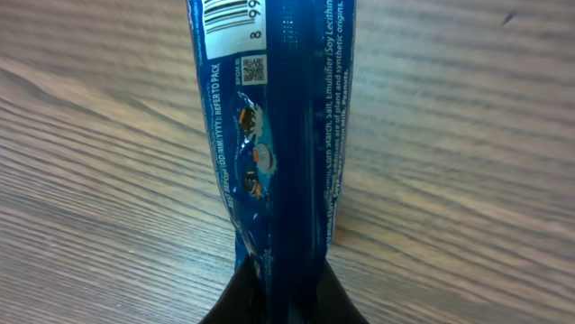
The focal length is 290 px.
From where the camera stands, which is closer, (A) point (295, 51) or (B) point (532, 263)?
(A) point (295, 51)

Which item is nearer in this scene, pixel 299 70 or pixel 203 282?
pixel 299 70

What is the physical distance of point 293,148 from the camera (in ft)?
0.210

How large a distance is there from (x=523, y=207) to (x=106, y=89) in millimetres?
224

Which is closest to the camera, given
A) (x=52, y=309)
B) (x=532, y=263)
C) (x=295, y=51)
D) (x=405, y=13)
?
(x=295, y=51)

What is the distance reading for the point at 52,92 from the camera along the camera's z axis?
151 millimetres

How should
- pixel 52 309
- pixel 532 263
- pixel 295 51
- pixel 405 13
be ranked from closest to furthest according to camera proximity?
1. pixel 295 51
2. pixel 405 13
3. pixel 532 263
4. pixel 52 309

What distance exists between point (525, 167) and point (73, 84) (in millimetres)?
235

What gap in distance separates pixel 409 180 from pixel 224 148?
0.113 meters

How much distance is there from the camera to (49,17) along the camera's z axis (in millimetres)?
144

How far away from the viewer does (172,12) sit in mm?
140

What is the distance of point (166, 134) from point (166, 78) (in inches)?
1.12

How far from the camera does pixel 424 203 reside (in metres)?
0.153

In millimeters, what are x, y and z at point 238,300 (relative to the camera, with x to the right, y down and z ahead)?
(-11, 30, 63)

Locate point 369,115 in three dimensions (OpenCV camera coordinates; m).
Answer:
(0.041, -0.023, 0.145)

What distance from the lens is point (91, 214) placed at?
16.4 cm

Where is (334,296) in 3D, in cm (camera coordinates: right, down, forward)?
(1.1, 3.0, 6.5)

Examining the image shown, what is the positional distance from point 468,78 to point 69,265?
0.793 feet

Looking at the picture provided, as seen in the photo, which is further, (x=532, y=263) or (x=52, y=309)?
(x=52, y=309)

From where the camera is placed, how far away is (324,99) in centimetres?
6.5

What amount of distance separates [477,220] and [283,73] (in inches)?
5.70

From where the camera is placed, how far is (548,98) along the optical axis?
139mm

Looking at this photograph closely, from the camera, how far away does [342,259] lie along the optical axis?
0.529 ft
